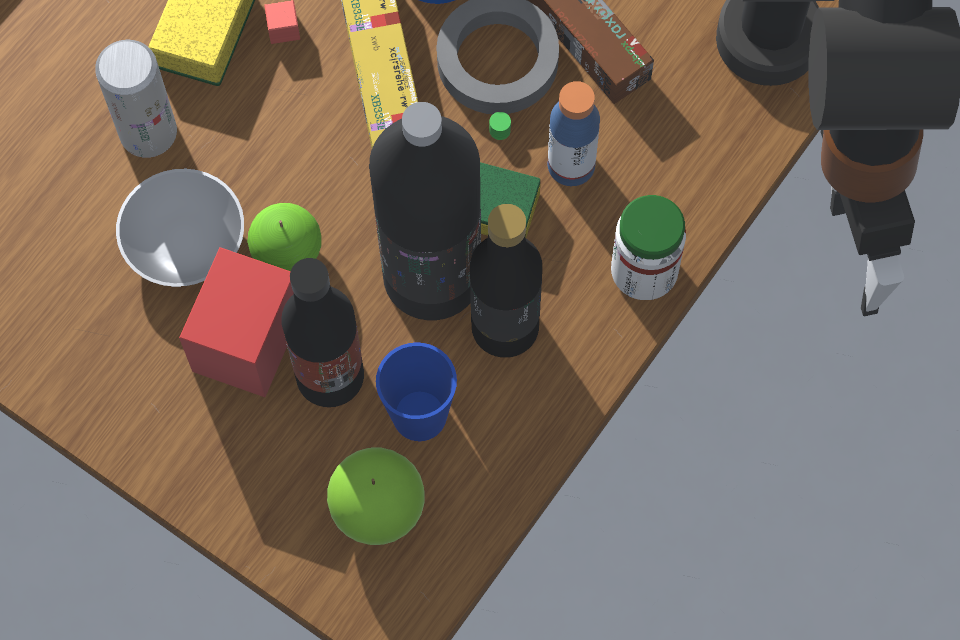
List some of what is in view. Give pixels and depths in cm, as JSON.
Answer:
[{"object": "can", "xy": [136, 98], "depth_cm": 184.2}, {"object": "jar", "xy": [648, 247], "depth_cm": 180.4}]

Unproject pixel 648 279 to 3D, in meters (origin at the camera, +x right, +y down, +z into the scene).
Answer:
(0.146, -0.035, 1.850)

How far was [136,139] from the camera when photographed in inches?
75.39

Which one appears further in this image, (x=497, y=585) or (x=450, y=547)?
(x=497, y=585)

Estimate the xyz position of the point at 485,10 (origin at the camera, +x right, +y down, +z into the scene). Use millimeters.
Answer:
(5, -286, 1980)

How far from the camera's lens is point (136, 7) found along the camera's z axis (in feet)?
6.59

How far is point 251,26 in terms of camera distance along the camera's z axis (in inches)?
78.82

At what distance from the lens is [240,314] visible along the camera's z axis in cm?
180.6

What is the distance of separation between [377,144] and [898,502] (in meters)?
1.33

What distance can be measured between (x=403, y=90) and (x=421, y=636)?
1.616 feet

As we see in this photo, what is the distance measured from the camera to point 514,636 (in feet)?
8.98

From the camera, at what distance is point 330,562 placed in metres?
1.82

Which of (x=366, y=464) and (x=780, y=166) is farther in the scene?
(x=780, y=166)

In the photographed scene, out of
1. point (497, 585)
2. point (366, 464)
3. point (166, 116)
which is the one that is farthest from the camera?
point (497, 585)

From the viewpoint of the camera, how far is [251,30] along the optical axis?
6.564 feet

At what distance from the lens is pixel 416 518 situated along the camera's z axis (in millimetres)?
1786

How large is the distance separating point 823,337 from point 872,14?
1.63 metres

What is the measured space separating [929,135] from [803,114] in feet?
3.52
